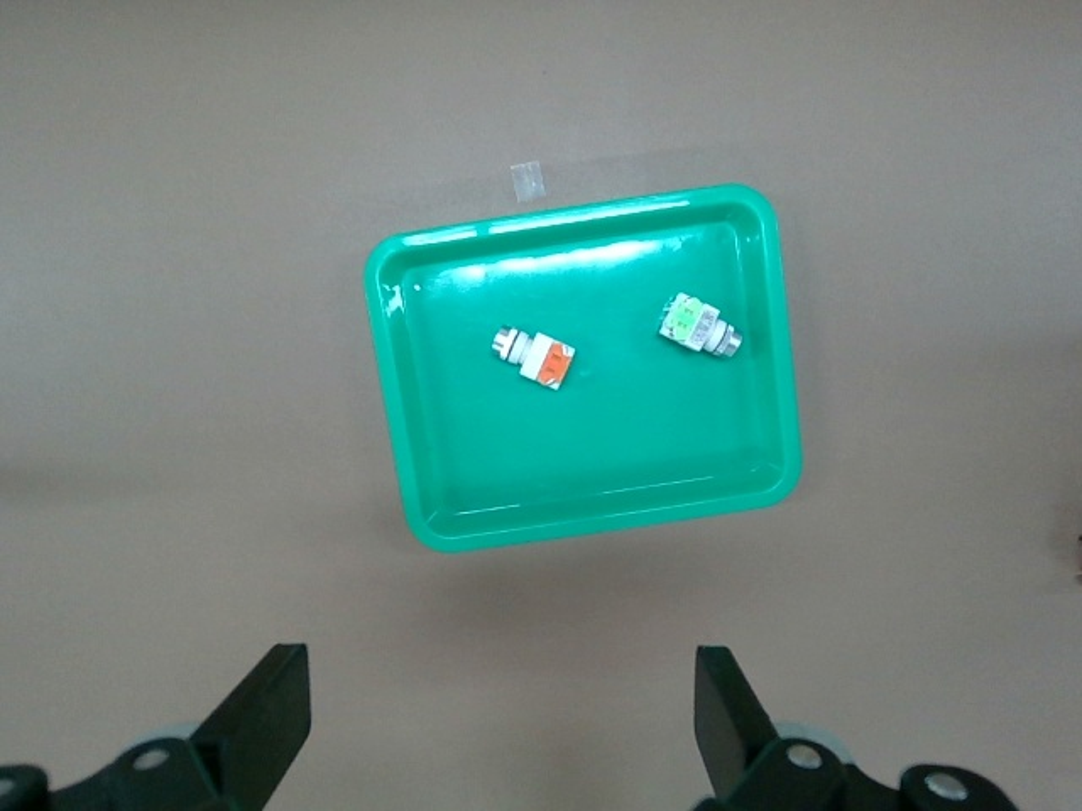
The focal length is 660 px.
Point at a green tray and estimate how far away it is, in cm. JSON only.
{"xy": [592, 473], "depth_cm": 57.5}
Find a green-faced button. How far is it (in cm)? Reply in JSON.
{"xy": [697, 326], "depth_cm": 53.6}
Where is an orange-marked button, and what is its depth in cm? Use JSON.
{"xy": [541, 359], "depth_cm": 54.1}
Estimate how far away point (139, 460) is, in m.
0.577
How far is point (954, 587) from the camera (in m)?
0.595
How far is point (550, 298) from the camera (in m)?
0.551
